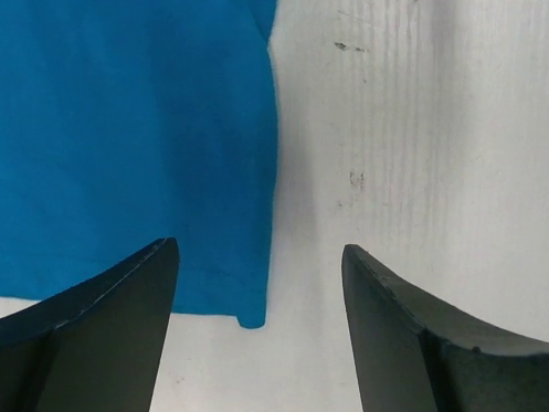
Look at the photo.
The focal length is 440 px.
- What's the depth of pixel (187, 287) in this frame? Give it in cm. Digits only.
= 19.8
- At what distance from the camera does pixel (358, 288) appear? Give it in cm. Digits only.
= 12.4
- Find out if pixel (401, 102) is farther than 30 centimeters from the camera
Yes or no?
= no
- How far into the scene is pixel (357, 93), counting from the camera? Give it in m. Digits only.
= 0.166
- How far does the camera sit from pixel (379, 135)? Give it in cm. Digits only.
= 17.2
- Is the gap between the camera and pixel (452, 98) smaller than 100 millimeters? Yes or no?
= no
